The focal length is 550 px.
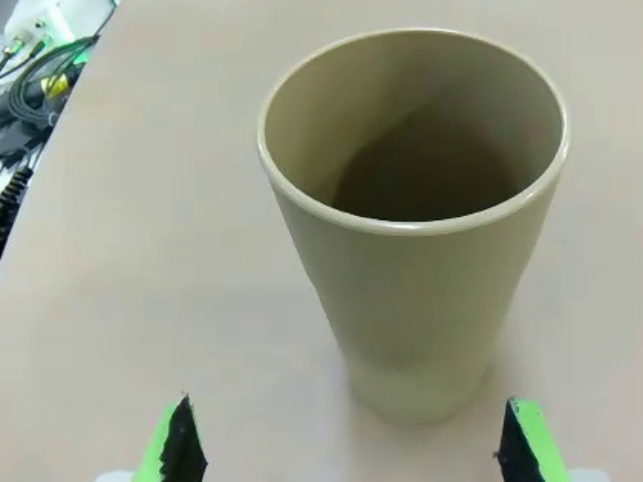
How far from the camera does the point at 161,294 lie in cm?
32.1

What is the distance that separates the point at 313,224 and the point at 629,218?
25.1cm

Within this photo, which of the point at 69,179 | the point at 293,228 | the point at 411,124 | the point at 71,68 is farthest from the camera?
the point at 71,68

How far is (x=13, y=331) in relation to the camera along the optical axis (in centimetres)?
31.9

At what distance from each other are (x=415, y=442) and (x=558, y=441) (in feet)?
0.222

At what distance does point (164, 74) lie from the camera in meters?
0.471

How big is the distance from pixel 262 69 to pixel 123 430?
30.5 centimetres

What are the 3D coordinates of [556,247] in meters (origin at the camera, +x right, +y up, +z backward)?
(0.134, -0.003, -0.300)

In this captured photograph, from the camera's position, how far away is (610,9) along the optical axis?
448 mm

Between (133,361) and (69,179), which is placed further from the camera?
(69,179)

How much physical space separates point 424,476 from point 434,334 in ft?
0.337

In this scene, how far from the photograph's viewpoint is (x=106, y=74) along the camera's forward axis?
1.608ft

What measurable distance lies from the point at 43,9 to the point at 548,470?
2.970 feet

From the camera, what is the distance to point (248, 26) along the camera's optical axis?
498mm

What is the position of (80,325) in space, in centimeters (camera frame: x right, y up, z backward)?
(-14.7, -5.1, -31.5)

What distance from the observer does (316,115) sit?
0.600ft

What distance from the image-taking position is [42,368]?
0.300 m

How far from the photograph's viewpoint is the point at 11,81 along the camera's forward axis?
0.748m

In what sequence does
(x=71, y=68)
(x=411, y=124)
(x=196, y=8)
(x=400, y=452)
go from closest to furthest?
1. (x=411, y=124)
2. (x=400, y=452)
3. (x=196, y=8)
4. (x=71, y=68)

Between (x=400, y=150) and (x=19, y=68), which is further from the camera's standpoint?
(x=19, y=68)

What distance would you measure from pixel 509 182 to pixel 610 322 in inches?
5.04

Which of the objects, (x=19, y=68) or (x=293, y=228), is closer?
(x=293, y=228)

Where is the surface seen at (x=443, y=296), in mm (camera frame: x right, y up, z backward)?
(33, -15, -150)
